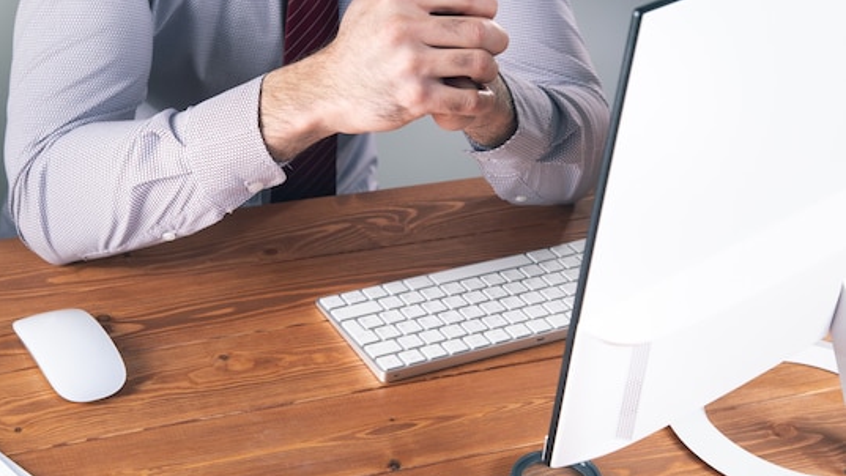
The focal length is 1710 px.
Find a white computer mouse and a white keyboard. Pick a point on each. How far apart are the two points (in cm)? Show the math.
White computer mouse: at (73, 353), depth: about 130.4 cm
White keyboard: at (459, 312), depth: about 139.3 cm
Offset across the image: about 30.1 cm
Depth offset = 139.3 - 130.4 = 8.9 cm
Distance = sqrt(offset across the image^2 + depth offset^2) = sqrt(30.1^2 + 8.9^2) = 31.4 cm
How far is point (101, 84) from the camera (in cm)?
153.2
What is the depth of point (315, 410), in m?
1.283
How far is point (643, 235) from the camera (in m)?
1.061
